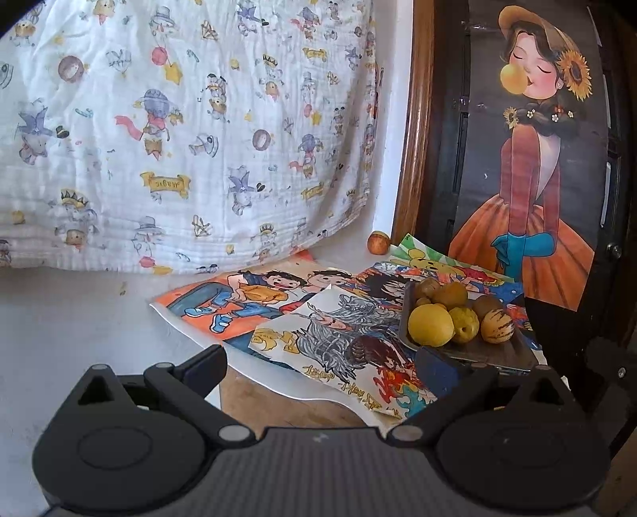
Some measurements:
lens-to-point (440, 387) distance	10.8cm
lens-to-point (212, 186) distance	37.0cm
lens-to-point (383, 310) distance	45.4cm
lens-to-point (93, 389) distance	6.8cm
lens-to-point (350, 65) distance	52.4cm
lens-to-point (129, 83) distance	22.5cm
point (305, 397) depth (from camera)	23.7cm
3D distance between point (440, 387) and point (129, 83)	39.0cm
